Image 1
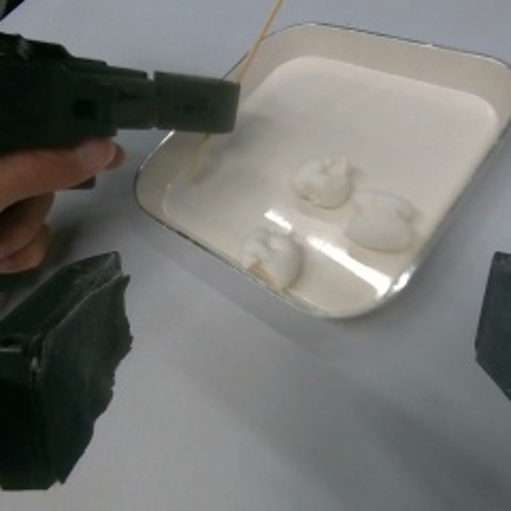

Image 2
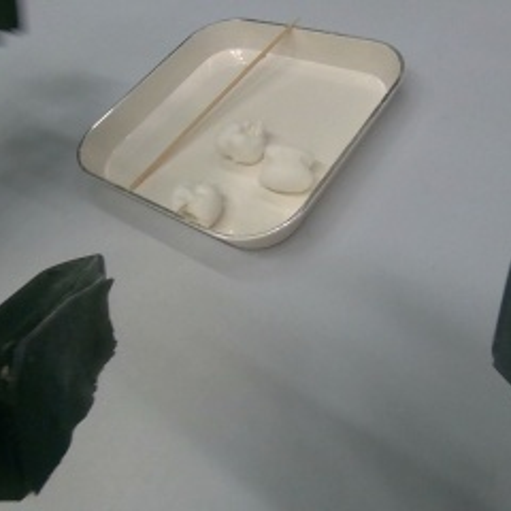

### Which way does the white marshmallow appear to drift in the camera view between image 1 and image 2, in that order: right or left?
Left.

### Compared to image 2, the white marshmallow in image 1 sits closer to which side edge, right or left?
Right.

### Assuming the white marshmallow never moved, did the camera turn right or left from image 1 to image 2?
Right.

